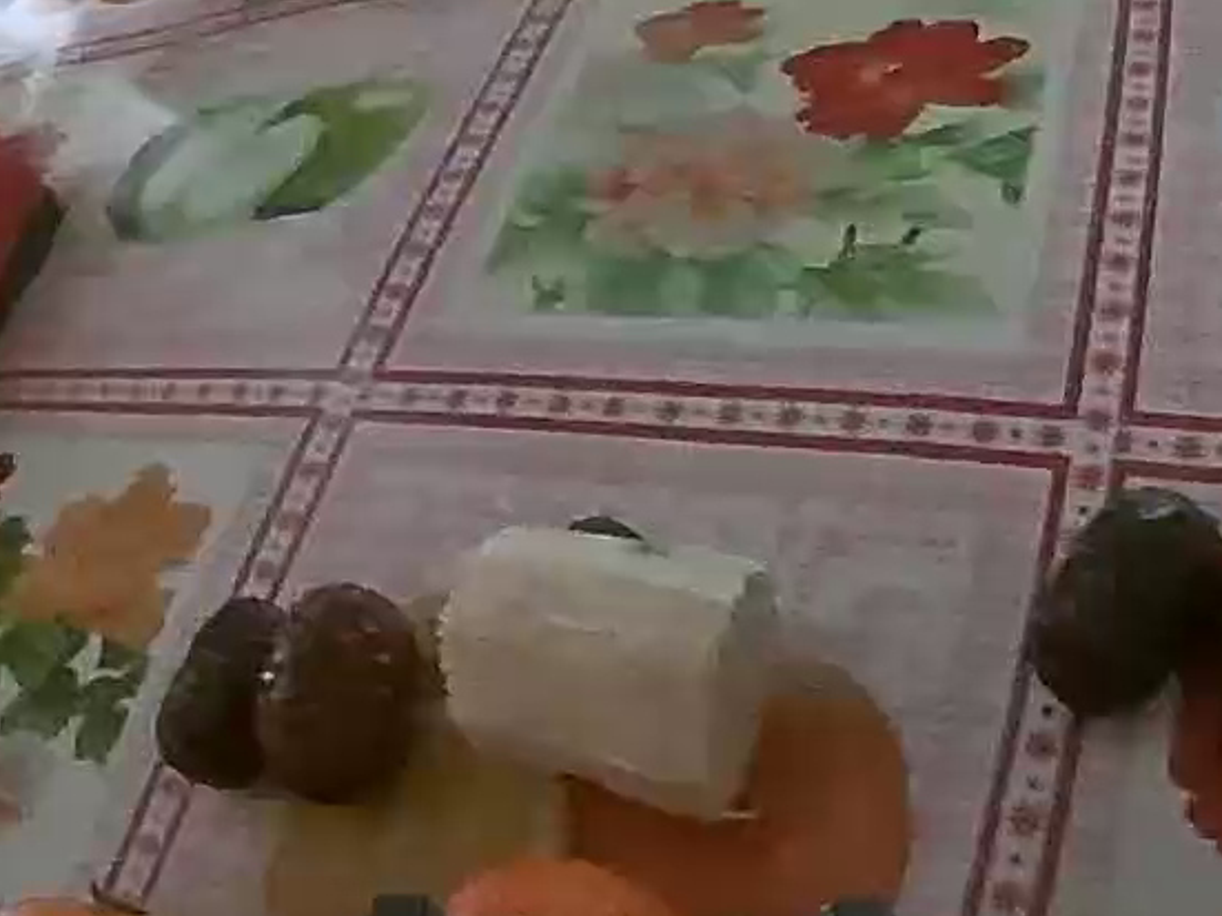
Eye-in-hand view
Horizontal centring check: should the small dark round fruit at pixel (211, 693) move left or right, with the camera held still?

right

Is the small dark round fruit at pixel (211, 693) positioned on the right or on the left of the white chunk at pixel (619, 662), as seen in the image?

left

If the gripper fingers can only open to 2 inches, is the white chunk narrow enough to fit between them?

yes

